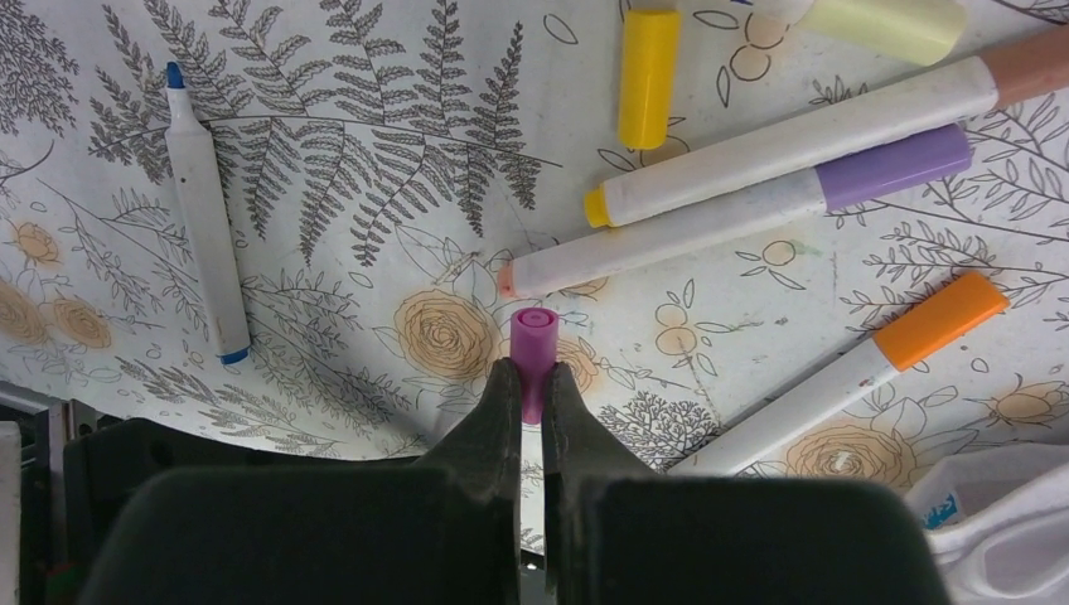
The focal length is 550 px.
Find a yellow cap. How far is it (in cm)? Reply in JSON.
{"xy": [648, 78], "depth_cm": 12.8}
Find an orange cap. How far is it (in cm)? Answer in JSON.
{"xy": [939, 323], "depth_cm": 14.5}
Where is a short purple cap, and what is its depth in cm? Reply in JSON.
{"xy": [535, 330], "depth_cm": 13.4}
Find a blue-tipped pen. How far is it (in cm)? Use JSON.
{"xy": [202, 214], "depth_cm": 18.0}
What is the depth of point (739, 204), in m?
0.14
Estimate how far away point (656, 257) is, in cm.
15.2
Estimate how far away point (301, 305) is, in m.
0.20
